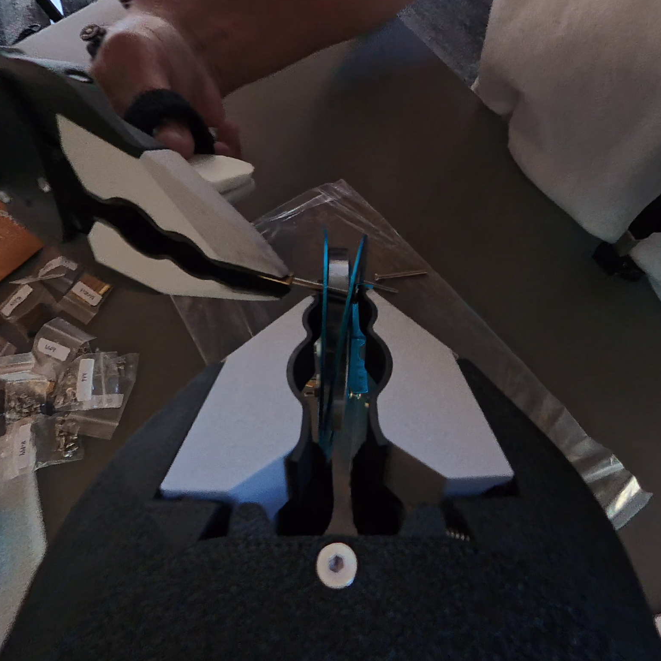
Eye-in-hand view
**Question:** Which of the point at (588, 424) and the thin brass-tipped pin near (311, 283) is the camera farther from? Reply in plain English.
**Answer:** The point at (588, 424), it's more distant.

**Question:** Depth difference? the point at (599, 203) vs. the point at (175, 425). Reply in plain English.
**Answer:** Just about 141 mm.

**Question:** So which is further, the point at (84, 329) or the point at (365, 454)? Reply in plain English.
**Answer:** The point at (84, 329) is further away.

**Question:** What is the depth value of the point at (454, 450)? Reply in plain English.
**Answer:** 70 mm from the camera.

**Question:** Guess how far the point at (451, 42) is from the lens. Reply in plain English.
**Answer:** The depth is 1337 mm.

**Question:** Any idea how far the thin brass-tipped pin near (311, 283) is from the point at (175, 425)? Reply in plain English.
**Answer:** Around 84 mm.

